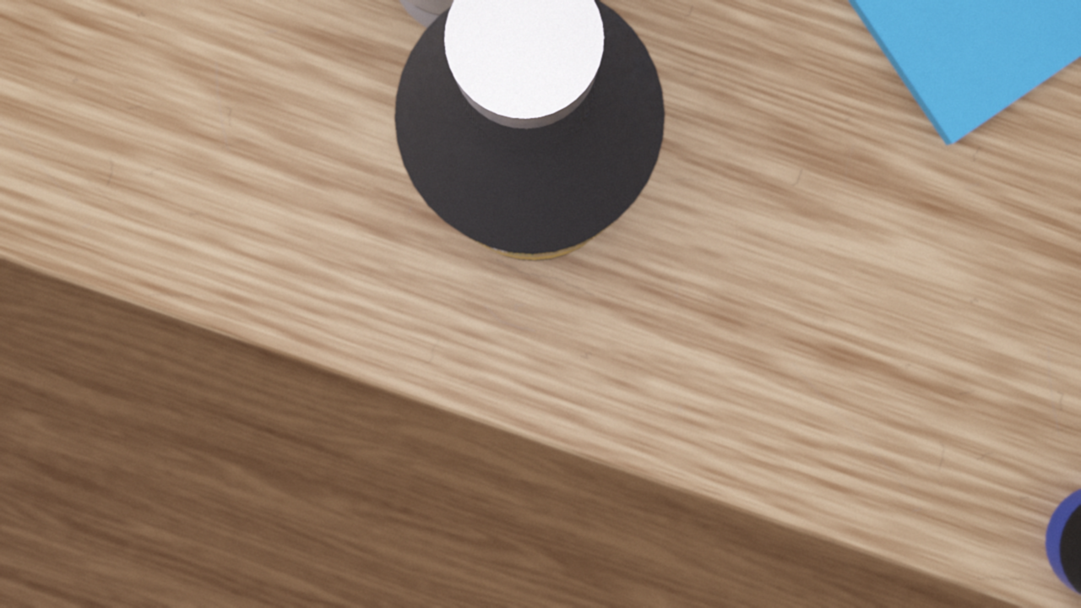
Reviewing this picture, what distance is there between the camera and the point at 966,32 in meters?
0.530

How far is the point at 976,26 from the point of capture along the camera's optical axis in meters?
0.530

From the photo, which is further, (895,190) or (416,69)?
(895,190)

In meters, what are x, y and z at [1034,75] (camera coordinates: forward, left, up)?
(0.530, -0.208, 0.096)

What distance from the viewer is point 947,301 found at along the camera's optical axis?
541 millimetres

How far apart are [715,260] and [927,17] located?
135mm

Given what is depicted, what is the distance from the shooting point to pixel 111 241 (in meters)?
0.541

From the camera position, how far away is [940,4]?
1.738ft

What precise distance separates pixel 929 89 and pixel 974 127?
2.5cm

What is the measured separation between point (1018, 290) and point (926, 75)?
0.100m

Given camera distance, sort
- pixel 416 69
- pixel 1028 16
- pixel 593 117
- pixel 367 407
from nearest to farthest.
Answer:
pixel 593 117 → pixel 416 69 → pixel 1028 16 → pixel 367 407

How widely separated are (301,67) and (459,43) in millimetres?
317

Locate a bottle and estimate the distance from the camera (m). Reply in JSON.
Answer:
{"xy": [529, 122], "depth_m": 0.246}

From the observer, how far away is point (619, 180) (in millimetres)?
338

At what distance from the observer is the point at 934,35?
1.739ft

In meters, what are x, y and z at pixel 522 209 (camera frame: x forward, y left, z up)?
(0.330, 0.005, 0.025)

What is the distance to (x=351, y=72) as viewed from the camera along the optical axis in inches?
21.24

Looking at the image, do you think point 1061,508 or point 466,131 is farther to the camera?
point 1061,508
